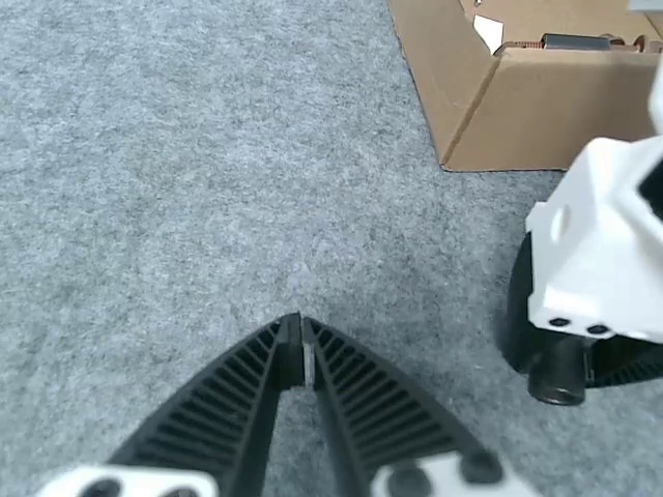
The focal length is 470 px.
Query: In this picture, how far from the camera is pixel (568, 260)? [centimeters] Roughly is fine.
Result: Approximately 11 cm.
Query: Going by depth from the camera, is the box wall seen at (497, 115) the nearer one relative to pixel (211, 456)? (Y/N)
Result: N.
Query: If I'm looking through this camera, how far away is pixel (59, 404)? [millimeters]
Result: That's 142 mm.
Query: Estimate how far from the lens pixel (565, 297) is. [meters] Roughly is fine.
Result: 0.12 m or so.
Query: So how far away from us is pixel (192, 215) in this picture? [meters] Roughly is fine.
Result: About 0.18 m.
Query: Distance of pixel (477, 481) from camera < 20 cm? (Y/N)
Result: Y.
